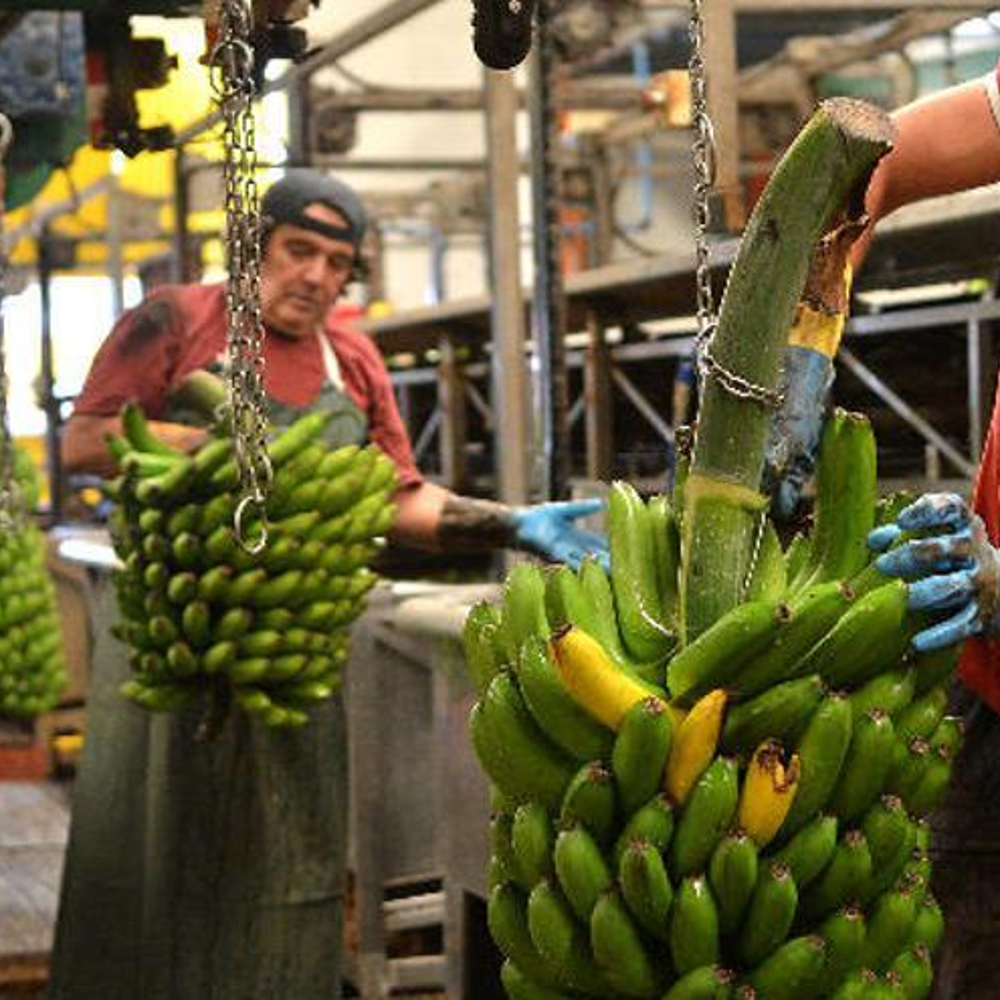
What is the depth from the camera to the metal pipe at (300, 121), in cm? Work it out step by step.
Edge pixels: (300, 76), (300, 167)
True size across the view ≈ 35.7 cm
Apparent size = 167 - 76 = 91 px
Focal length ≈ 2240 px
Depth = focal length · true size / apparent size = 2240 · 35.7 / 91 = 878.8 cm
